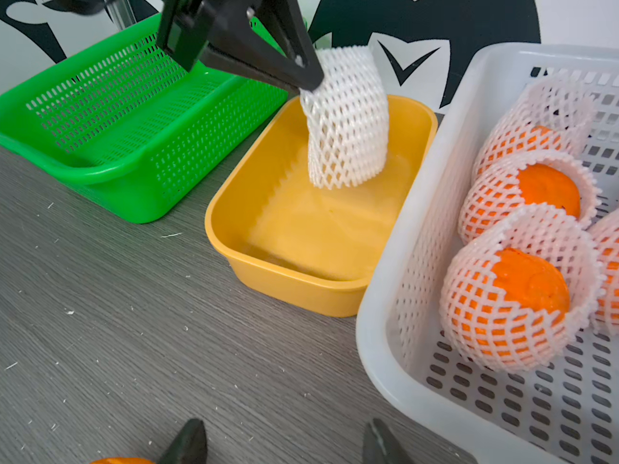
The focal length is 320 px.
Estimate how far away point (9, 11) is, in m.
0.546
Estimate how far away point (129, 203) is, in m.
0.326
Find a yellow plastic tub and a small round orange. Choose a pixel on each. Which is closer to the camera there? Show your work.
Yellow plastic tub: pixel (298, 237), depth ≈ 32.2 cm
Small round orange: pixel (547, 185), depth ≈ 22.6 cm
Compare the depths: 22.6 < 32.2
Answer: small round orange
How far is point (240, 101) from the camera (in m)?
0.374
